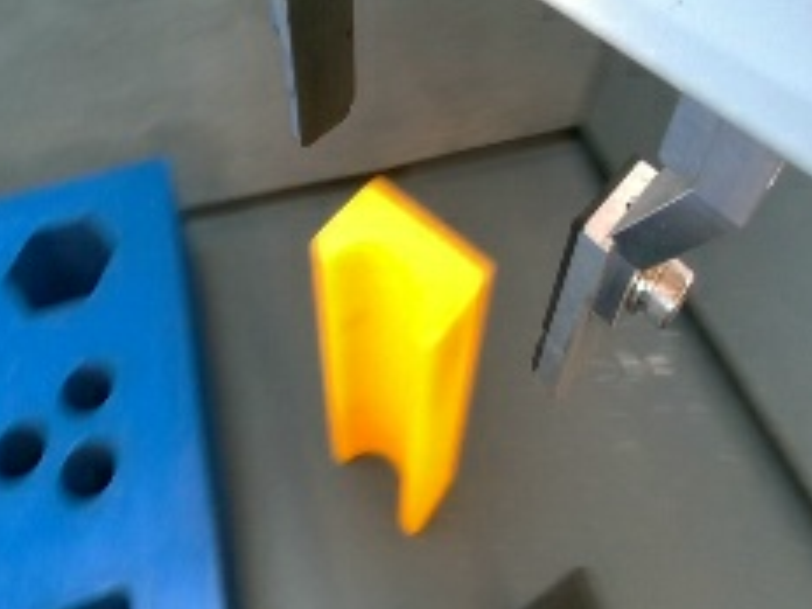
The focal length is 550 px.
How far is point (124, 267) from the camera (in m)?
0.228
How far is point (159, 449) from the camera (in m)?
0.189
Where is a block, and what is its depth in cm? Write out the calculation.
Location: (400, 299)
Edge pixels: (320, 343), (475, 370)
Size in the image = √((475 − 320)² + (370 − 343)²) = 157 px
True size ≈ 5.5 cm
Depth = focal length × true size ÷ size in the image = 550 × 5.5 ÷ 157 = 19.3 cm
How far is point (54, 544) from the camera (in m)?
0.172
